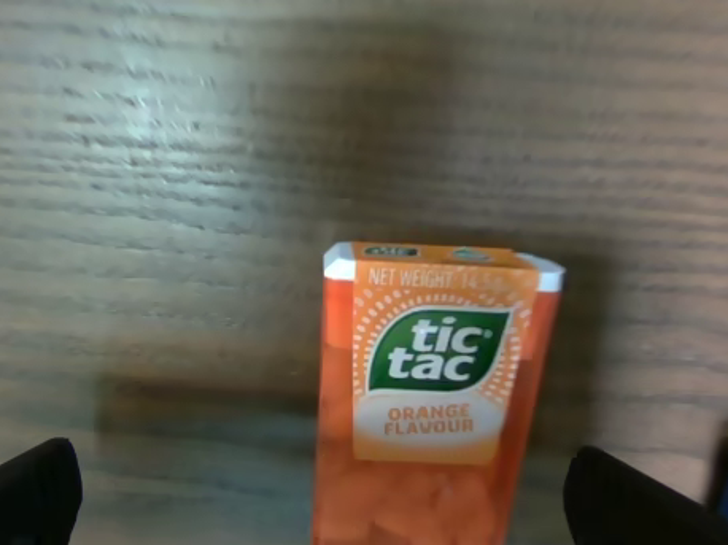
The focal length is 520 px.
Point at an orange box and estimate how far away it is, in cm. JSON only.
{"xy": [437, 310], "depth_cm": 7.9}
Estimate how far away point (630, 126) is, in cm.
9.2
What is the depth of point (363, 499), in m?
0.089
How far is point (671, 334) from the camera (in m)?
0.103
